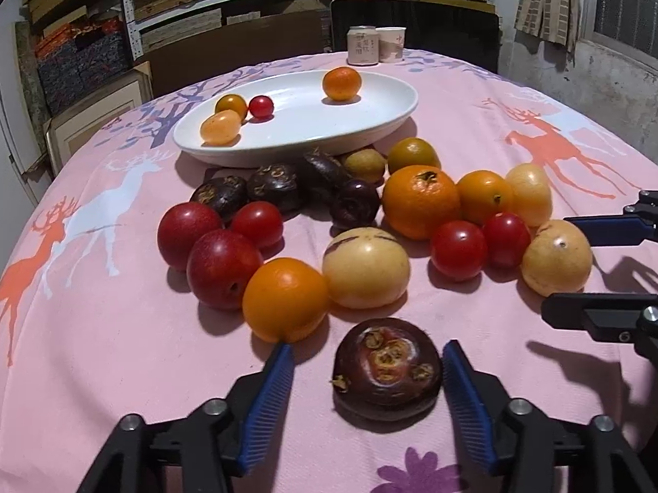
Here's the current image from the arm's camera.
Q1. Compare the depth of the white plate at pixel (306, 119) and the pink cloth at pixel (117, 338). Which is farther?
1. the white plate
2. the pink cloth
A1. 1.

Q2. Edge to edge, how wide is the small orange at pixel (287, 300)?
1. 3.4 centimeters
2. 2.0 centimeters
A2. 1.

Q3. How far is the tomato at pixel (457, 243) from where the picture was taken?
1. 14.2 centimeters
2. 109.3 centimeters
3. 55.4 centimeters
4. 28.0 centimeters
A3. 1.

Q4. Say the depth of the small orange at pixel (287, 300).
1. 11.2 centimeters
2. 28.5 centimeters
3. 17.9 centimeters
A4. 1.

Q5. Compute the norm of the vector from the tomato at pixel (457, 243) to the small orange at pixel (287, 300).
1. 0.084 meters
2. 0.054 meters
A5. 1.

